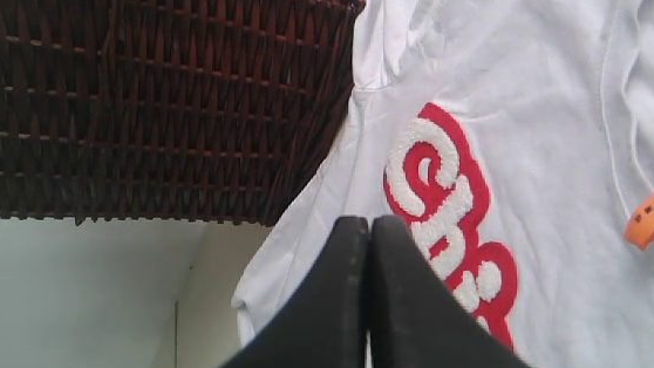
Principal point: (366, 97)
Could you work out the 3D offset from the gripper's fingertips to the lettering? Three numbers please, in centimetres, along the camera axes: x right, y down, z forward. [4.6, 3.2, 23.2]
